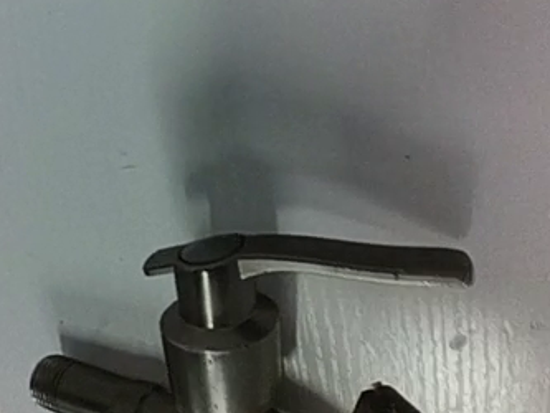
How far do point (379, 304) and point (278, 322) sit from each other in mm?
26

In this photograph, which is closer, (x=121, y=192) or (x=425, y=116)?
(x=425, y=116)

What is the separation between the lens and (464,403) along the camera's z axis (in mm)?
143

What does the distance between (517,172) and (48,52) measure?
0.137 metres

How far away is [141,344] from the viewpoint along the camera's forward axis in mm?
175

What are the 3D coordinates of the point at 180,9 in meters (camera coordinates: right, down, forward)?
(-0.024, -0.052, 0.143)

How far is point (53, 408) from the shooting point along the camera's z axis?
17.8cm

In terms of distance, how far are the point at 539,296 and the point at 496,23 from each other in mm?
65

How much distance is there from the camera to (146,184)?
6.31 inches

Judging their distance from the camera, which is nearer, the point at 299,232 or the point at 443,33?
the point at 443,33

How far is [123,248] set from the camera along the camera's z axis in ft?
0.553

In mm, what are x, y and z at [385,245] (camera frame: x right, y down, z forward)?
(26, 9, 130)

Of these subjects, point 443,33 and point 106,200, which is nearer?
point 443,33

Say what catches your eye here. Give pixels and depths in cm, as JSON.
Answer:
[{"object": "small dark metal tap", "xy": [227, 375], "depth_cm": 13.7}]

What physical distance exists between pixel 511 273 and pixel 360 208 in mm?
41

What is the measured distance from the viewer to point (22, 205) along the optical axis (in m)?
0.180

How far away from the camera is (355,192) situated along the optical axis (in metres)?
0.139

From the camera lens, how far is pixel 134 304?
173mm
